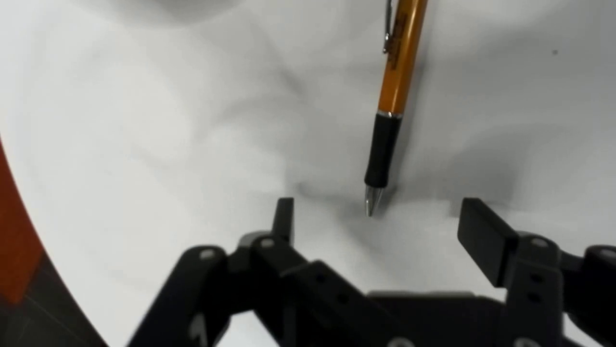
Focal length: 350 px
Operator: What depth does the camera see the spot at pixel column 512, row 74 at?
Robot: around 6.2 inches
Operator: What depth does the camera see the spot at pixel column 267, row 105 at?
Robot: around 7.4 inches
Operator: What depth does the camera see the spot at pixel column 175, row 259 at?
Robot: around 9.1 inches
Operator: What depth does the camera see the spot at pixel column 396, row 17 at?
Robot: around 6.1 inches
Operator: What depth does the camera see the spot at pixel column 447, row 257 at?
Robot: around 7.4 inches
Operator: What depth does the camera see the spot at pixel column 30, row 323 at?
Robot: around 58.2 inches
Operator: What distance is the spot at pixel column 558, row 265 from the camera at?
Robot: around 4.2 inches
